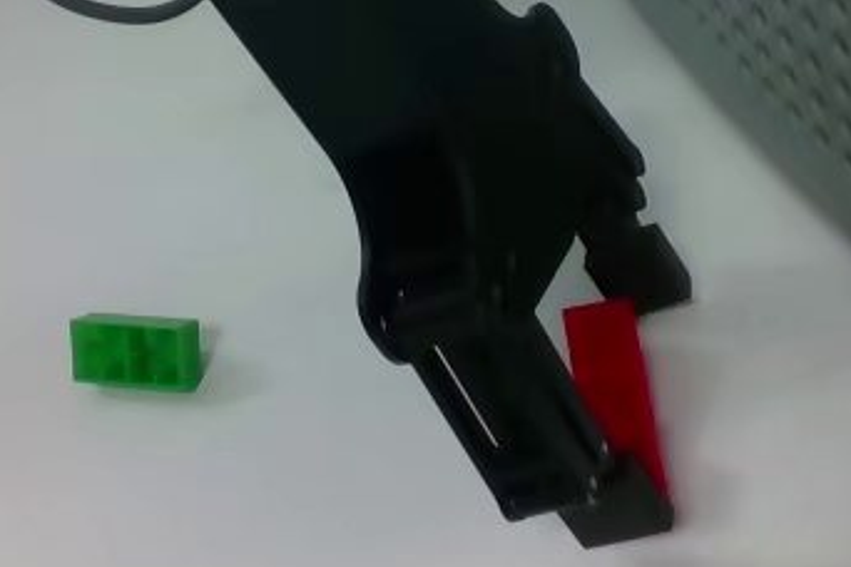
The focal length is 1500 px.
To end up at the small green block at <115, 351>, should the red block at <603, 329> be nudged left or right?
left

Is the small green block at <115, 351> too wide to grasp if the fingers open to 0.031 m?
No.

